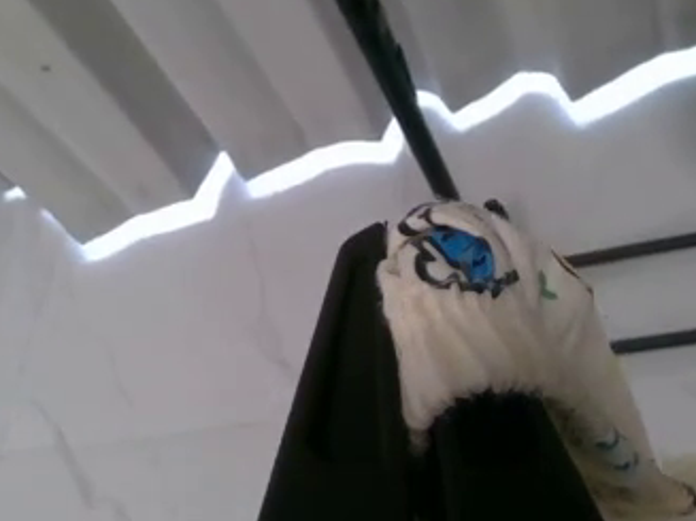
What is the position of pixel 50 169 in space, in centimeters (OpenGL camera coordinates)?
(-57.8, 17.7, -132.0)

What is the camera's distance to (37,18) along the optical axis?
104.4 cm

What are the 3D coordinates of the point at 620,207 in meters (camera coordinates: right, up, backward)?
(0.390, 0.077, -1.010)

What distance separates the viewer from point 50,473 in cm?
111.2

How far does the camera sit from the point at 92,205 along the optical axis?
1384 mm

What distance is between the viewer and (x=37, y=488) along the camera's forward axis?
1105 mm

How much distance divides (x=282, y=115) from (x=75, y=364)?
57.5 cm

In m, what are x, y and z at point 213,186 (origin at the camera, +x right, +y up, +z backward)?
(-0.258, 0.142, -1.312)

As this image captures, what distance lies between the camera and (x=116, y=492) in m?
1.051

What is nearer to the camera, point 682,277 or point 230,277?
point 682,277

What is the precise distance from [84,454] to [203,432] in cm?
21.6

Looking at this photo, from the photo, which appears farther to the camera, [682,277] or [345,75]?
[345,75]

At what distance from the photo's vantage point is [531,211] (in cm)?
106.3

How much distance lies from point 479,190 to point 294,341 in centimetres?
38.2

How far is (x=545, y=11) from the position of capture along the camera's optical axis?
1.037 metres

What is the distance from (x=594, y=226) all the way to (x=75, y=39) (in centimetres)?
84.6

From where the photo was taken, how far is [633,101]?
108.1 centimetres

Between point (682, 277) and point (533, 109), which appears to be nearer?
point (682, 277)

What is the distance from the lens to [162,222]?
4.310 feet

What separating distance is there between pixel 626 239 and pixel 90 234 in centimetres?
98.2

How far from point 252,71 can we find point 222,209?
25.9 cm
